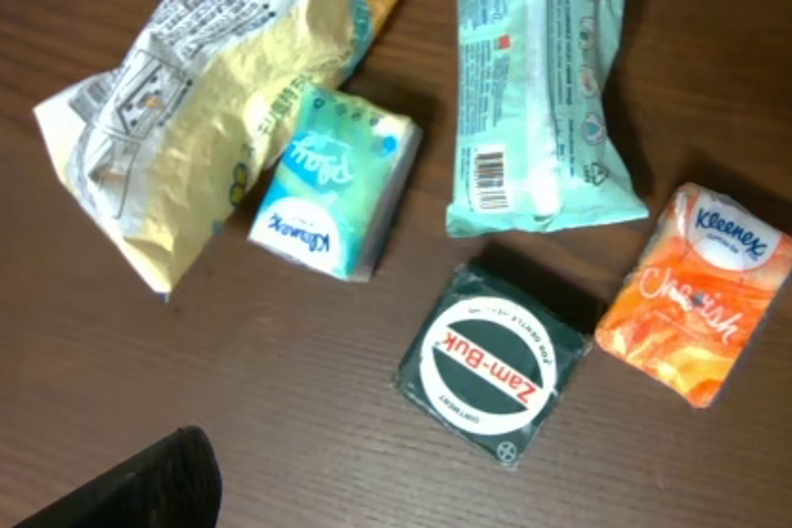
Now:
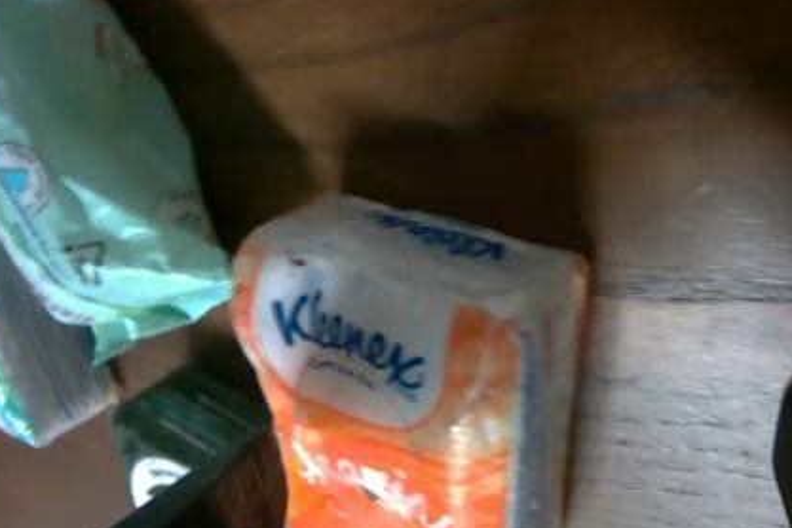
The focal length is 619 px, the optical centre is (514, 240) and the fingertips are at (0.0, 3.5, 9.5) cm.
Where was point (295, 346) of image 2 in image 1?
[703, 229]
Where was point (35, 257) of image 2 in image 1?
[562, 161]
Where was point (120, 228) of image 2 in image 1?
[617, 167]
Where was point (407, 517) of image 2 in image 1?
[705, 319]
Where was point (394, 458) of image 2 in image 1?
[721, 285]
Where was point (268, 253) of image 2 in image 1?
[701, 191]
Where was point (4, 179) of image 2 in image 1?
[580, 126]
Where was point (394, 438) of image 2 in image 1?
[732, 275]
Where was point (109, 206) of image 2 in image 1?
[616, 157]
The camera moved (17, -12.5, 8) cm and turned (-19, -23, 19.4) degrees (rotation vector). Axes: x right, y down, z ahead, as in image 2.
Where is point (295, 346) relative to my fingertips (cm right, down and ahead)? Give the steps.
Match in image 1: (703, 229)
Lens distortion: small
Corrected for the turn = (703, 229) rotated by (19, 23, -19.4) degrees = (1003, -157)
Disparity in x = 1003 - 295 = 708 px
Pixels from centre = 1003 - 514 = 489 px
Depth = (focal length * move right - pixels from centre * move ahead) / disparity = (619 * 17 - 489 * 8) / 708 = (10523 - 3912) / 708 = 6611 / 708 = 9.3 cm
Right of the camera = (x - centre x) * depth / focal length = (295 - 514) * 9.3 / 619 = -3.3 cm
Down from the camera = (y - centre y) * depth / focal length = (346 - 240) * 9.3 / 619 = 1.6 cm
Offset = (right, down, depth) - fingertips = (-3.3, 1.6, 9.3) - (0.0, 3.5, 9.5) = (-3.3, -1.9, -0.2) cm
Is that point where the fingertips would close? maybe
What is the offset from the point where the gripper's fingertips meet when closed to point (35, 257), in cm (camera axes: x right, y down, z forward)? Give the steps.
Match in image 1: (562, 161)
Lens distortion: small
Corrected for the turn = (562, 161) rotated by (19, 23, -19.4) degrees = (776, -152)
Disparity in x = 776 - 35 = 741 px
Pixels from centre = 776 - 514 = 262 px
Depth = (focal length * move right - pixels from centre * move ahead) / disparity = (619 * 17 - 262 * 8) / 741 = (10523 - 2096) / 741 = 8427 / 741 = 11.4 cm
Right of the camera ~ -9.0 cm
Down from the camera ~ 0.3 cm
Offset = (right, down, depth) - fingertips = (-9.0, 0.3, 11.4) - (0.0, 3.5, 9.5) = (-9.0, -3.2, 1.9) cm
Is that point where the fingertips would close? no
